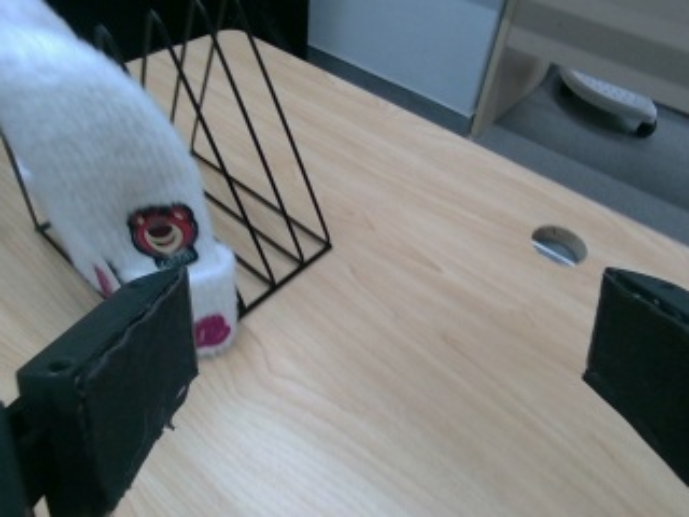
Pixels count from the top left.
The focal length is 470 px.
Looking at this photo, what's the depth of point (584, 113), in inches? Point (584, 113) sits about 68.8 in away.
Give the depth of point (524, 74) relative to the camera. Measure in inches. 65.2 in, roughly.
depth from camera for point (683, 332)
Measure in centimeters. Somewhere near 6.8 cm.
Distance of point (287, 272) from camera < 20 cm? no
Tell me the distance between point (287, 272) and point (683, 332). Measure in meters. That's roughly 0.326 m.
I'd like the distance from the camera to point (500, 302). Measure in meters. I'd say 0.369 m.
